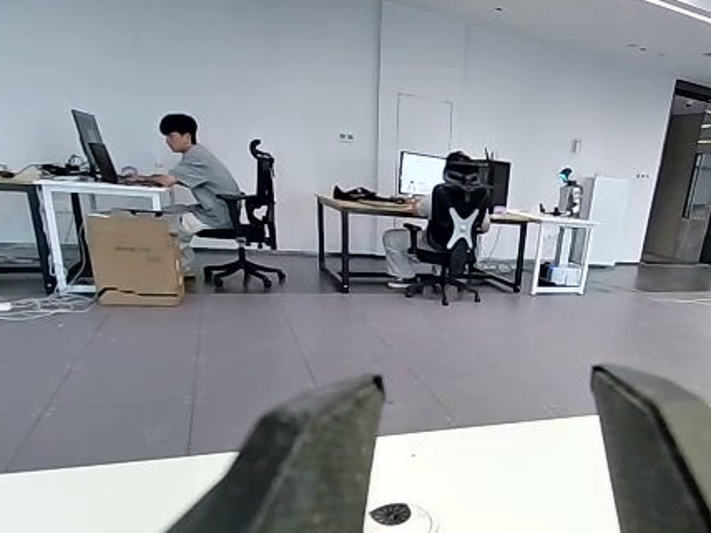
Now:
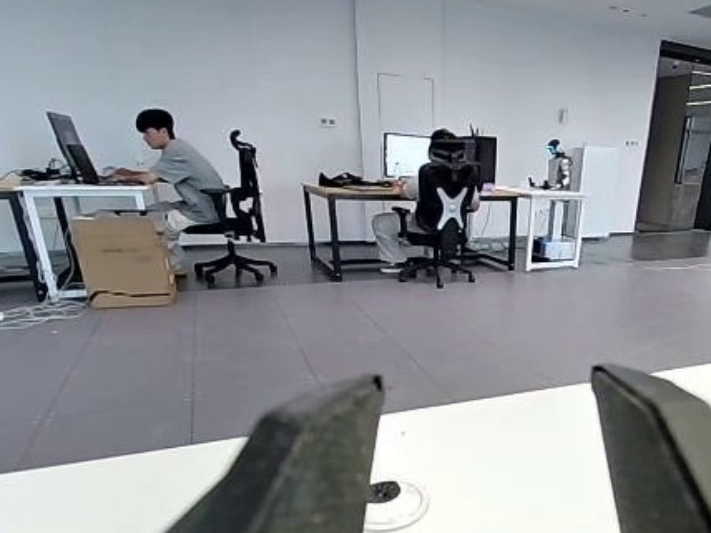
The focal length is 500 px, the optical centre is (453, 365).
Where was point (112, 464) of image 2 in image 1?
[128, 469]
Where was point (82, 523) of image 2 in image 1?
[97, 528]
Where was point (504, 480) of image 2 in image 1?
[512, 510]
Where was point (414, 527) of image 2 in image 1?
out of view
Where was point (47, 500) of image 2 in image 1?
[63, 502]
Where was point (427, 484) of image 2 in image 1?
[437, 509]
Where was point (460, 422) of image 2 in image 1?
[471, 448]
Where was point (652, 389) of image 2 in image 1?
on the gripper
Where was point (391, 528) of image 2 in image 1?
out of view
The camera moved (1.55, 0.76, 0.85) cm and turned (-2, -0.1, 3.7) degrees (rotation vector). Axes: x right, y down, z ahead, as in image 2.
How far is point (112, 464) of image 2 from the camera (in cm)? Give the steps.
Match in image 1: (128, 469)
Lens distortion: small
Corrected for the turn = (128, 469) rotated by (2, 0.1, -3.7) degrees = (138, 471)
Shift in x = 138 − 112 = 26 px
Pixels from centre = 138 − 453 = -315 px
Depth = (focal length × move right − pixels from centre × move ahead) ÷ shift = (500 × 1.55 − (-315) × 0.85) ÷ 26 = (775 − (-267.75)) ÷ 26 = 1042.75 ÷ 26 = 40.1 cm
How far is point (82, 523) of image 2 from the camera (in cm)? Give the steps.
Match in image 1: (97, 528)
Lens distortion: small
Corrected for the turn = (97, 528) rotated by (2, 0.1, -3.7) degrees = (113, 531)
Shift in x = 113 − 82 = 31 px
Pixels from centre = 113 − 453 = -340 px
Depth = (focal length × move right − pixels from centre × move ahead) ÷ shift = (500 × 1.55 − (-340) × 0.85) ÷ 31 = (775 − (-289)) ÷ 31 = 1064 ÷ 31 = 34.3 cm
